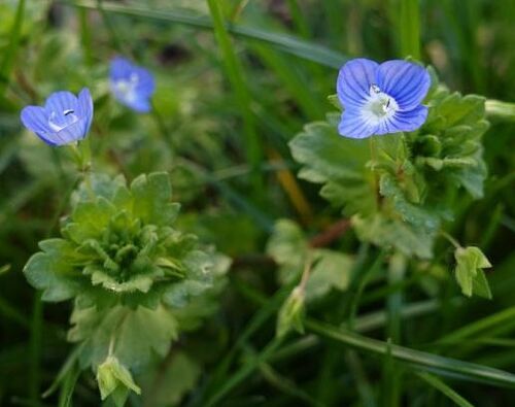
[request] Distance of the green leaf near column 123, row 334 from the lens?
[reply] 17.3 cm.
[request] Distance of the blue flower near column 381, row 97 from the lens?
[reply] 16.0 cm.
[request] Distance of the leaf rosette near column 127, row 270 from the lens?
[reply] 16.7 cm.
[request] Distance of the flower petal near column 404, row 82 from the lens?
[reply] 15.8 cm.
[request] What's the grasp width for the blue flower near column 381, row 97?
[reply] 1.0 cm.
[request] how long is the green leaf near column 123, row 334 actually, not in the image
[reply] 1.4 cm.
